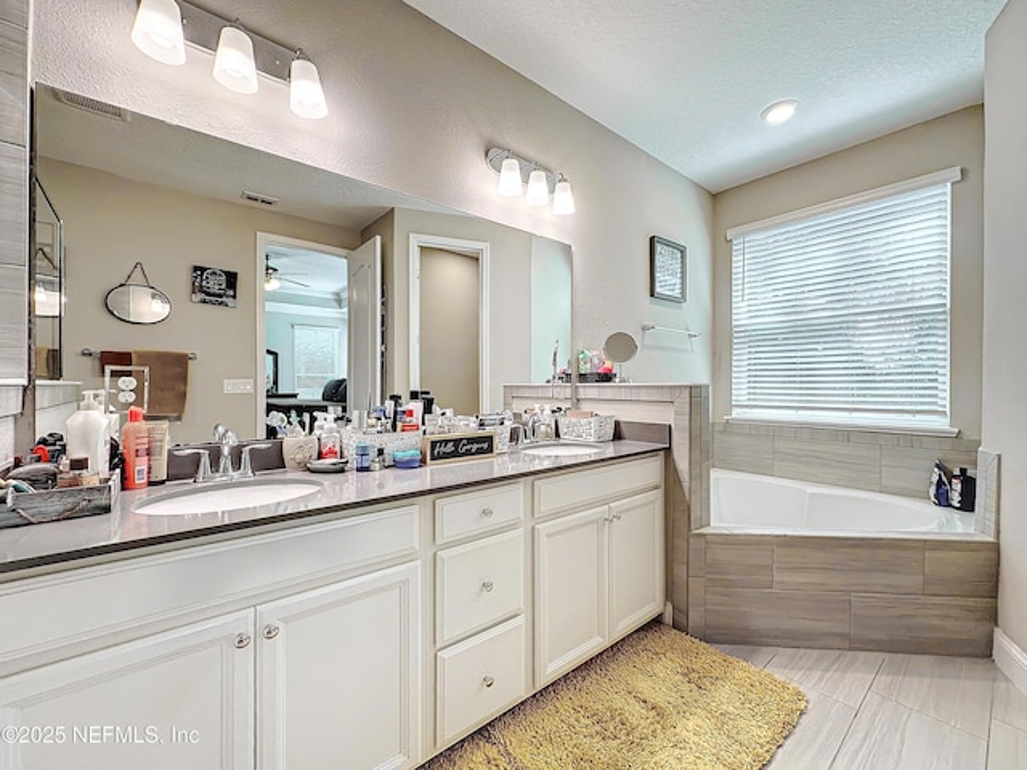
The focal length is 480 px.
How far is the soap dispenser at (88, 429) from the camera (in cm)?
113.1
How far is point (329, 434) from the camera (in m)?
1.601
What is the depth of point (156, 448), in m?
1.271
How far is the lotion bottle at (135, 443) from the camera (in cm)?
121.9
